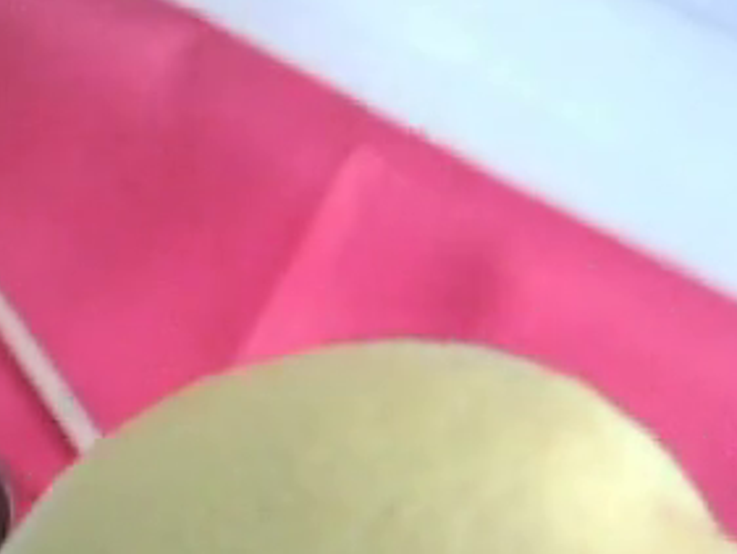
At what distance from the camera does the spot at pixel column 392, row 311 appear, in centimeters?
33.7 cm
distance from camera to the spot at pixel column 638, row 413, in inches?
13.0 in
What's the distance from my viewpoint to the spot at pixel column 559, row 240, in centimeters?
33.9 cm
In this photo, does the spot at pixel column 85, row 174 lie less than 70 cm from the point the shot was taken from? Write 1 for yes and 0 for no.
1
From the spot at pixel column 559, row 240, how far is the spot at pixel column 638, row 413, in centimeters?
4.9 cm
